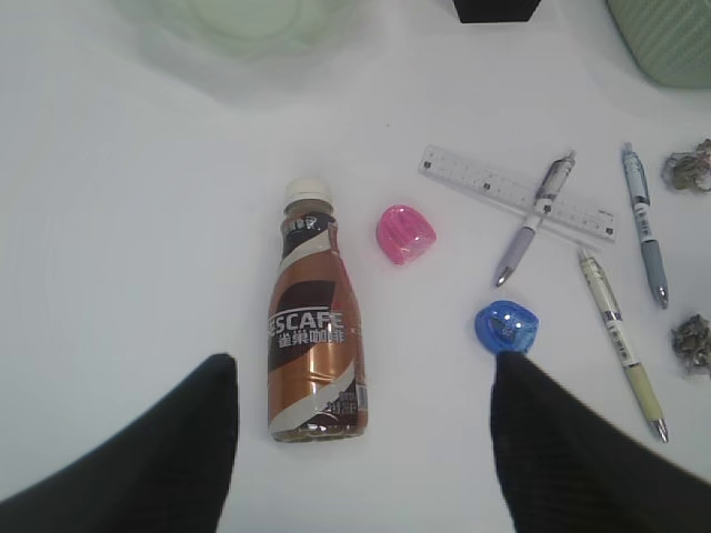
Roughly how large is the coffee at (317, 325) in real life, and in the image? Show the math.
Physical size ≈ 16.2 cm
Endpoints: (317, 182), (317, 440)
Size in pixels = 440 - 182 = 258 px
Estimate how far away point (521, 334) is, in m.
0.377
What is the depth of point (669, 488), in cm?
7.0
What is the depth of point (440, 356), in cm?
37.8
